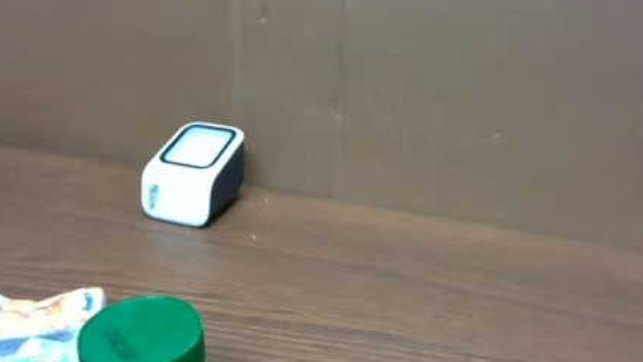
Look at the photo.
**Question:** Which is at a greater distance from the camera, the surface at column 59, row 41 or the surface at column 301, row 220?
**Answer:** The surface at column 59, row 41 is further away.

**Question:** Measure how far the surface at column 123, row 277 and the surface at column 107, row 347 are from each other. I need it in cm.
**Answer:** 22.1 cm

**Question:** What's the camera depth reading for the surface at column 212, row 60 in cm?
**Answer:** 64.3 cm.

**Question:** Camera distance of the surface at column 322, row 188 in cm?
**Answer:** Roughly 65.5 cm from the viewpoint.

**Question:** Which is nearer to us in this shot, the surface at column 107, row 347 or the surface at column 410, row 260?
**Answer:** The surface at column 107, row 347, by the look of it.

